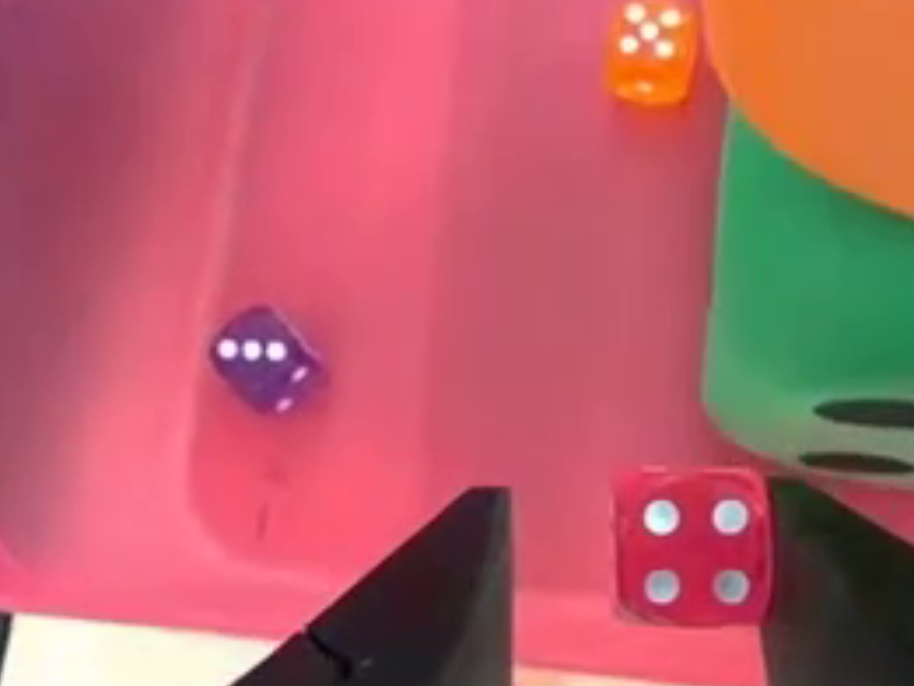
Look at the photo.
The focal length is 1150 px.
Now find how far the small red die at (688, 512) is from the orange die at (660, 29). 11.5 centimeters
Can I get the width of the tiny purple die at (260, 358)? 1.7 centimeters
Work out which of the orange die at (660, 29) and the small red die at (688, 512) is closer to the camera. the small red die
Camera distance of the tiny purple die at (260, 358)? 18.7 centimeters
